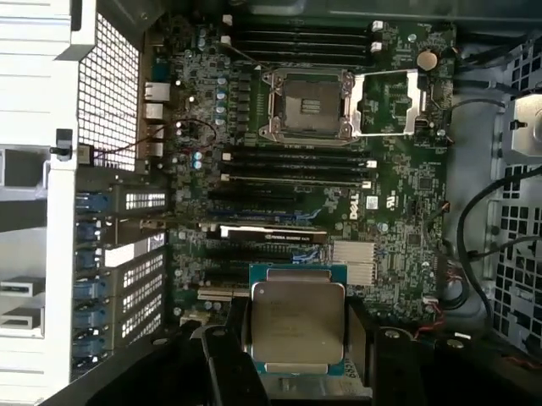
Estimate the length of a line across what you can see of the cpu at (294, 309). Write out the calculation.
True span ≈ 5.1 cm
Opposite edges: (294, 375), (295, 266)
Apparent span = √((295 - 294)² + (375 - 266)²) = 109 px
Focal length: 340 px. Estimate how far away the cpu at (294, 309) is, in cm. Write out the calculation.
Distance = focal length × true span / apparent span = 340 × 5.1 / 109 = 15.9 cm
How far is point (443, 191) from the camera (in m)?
0.34
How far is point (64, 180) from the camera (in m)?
0.20
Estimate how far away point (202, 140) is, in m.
0.35
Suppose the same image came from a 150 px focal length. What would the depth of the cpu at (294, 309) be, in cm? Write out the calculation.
Distance = focal length × true span / apparent span = 150 × 5.1 / 109 = 7.0 cm
